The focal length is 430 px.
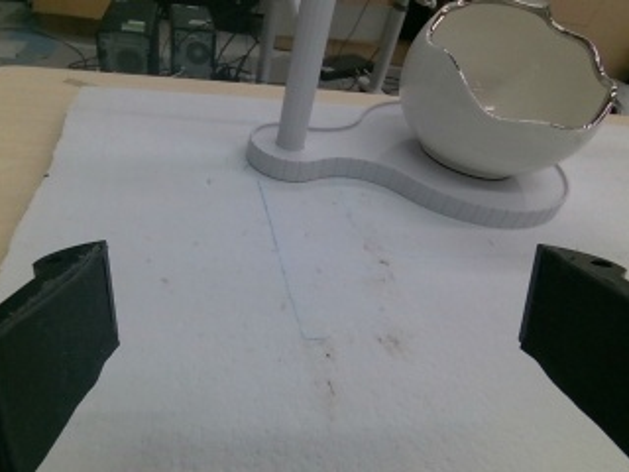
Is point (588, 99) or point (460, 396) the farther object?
point (588, 99)

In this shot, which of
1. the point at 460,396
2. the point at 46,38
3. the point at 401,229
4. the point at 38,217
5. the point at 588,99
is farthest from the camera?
the point at 46,38

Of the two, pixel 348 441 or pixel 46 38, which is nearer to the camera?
pixel 348 441

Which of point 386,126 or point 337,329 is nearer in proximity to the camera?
point 337,329

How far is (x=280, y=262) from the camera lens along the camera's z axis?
0.768 ft

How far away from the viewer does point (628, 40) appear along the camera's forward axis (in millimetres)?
2824

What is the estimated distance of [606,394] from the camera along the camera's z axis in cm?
8.1

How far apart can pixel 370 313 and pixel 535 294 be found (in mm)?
125

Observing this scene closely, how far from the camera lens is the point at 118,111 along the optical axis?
12.62 inches

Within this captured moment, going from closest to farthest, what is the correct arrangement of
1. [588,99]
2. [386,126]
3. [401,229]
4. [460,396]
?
[460,396], [401,229], [588,99], [386,126]

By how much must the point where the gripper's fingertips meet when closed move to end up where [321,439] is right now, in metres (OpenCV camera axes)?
(0.003, 0.071, 0.052)

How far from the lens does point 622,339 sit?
7.7 centimetres

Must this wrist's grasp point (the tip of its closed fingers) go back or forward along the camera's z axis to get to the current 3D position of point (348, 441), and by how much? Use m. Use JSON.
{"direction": "forward", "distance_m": 0.053}

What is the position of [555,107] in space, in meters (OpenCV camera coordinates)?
(0.177, -0.095, 0.331)

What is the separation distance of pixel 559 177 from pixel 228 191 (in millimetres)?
261

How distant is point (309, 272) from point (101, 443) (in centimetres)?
12.6

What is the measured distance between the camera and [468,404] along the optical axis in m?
0.19

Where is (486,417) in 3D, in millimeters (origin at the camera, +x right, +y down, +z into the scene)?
(73, 78, 190)

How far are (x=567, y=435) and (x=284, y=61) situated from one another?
2376 millimetres

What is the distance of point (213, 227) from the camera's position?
244 mm

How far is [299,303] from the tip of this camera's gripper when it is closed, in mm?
104

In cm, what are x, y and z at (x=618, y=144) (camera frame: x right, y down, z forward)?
(31.7, -9.6, 47.6)

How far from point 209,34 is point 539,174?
1424 mm

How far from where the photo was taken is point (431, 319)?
0.23 meters

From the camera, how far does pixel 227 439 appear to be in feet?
0.52

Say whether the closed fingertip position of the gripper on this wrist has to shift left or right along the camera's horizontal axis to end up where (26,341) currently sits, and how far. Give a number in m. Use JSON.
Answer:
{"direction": "left", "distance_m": 0.039}

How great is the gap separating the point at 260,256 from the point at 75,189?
12.0cm
